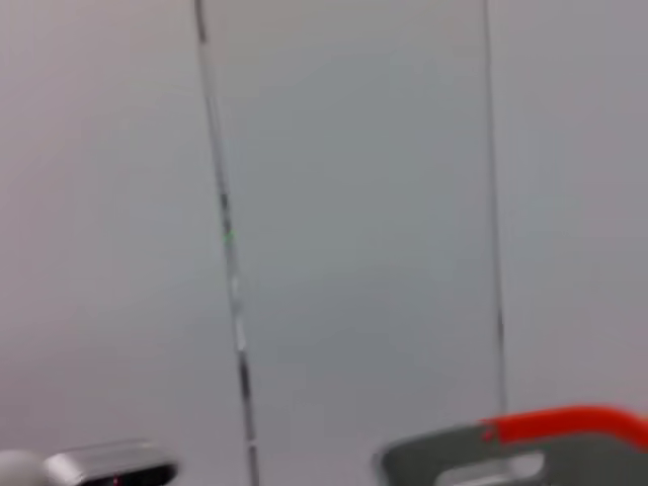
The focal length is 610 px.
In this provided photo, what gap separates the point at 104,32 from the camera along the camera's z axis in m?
0.710

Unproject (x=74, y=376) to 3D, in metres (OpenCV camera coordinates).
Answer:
(-0.321, 0.165, 0.775)

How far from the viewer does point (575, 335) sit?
73.0 cm

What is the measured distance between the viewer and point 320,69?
74.9 centimetres

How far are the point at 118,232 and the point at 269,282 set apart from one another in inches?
7.71

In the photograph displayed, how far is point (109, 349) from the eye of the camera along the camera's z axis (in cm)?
77.7

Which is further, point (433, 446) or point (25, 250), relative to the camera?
point (25, 250)

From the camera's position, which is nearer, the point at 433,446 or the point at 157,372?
the point at 433,446

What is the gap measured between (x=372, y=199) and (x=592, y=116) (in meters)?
0.273

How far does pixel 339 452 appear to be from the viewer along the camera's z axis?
0.840 meters

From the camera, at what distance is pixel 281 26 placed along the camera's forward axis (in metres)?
0.732

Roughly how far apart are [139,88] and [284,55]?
0.176 metres

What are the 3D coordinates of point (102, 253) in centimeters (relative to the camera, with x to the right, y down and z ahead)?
(-28.0, 1.2, 75.9)

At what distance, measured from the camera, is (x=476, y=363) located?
85.3 centimetres

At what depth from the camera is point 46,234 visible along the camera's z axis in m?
0.744

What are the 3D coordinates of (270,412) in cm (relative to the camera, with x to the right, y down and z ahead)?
(-7.9, 22.4, 81.9)

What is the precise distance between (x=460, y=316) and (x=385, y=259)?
0.438 feet

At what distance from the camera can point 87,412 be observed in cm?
78.4

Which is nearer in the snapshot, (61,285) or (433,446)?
(433,446)

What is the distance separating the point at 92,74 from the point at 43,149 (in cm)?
10.6

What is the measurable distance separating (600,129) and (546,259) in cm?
17.7
